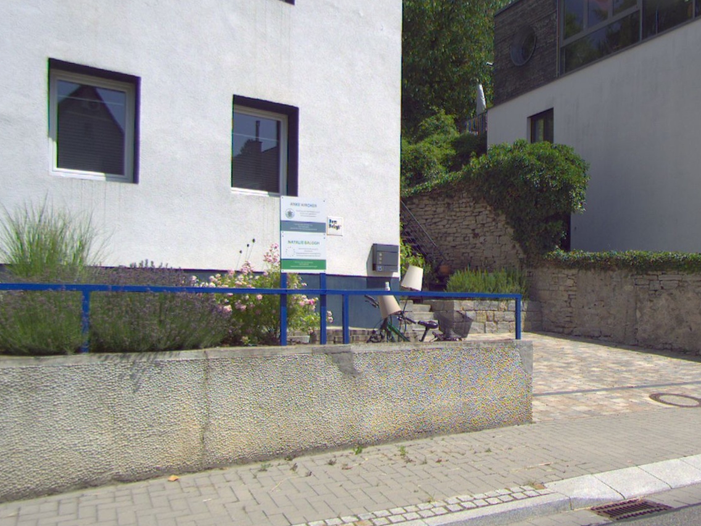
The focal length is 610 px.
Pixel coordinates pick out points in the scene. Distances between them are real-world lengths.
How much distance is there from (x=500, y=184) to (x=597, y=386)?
23.6ft

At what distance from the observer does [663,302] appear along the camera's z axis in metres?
11.4

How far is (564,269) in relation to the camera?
43.3 ft

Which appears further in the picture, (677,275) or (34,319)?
(677,275)

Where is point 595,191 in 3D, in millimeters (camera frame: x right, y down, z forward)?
(6752, -1897, 16071)

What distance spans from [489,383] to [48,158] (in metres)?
5.20

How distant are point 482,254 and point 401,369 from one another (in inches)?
396

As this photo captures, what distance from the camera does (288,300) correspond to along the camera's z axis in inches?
212

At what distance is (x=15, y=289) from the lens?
14.6ft

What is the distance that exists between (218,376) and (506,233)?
1096cm

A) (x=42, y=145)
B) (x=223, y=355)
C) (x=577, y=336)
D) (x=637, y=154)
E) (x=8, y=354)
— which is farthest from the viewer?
(x=637, y=154)

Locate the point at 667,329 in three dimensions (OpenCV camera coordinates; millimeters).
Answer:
(6295, 1274, 11328)

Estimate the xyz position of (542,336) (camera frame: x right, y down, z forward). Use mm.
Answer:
(3955, 1439, 12098)

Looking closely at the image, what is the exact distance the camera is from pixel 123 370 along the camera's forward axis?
14.3 ft

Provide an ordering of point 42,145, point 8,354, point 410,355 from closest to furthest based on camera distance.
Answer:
1. point 8,354
2. point 410,355
3. point 42,145

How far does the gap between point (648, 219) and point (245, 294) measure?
1252 centimetres

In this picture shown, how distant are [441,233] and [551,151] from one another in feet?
12.3

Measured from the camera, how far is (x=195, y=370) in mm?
4573

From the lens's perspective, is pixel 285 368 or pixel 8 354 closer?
pixel 8 354

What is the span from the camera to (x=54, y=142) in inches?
277

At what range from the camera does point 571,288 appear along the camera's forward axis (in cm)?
1305

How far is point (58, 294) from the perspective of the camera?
14.7 feet

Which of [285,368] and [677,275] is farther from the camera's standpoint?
[677,275]
